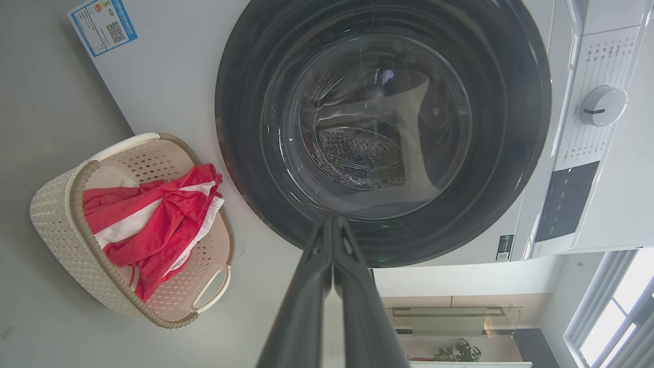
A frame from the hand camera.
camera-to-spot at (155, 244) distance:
296 mm
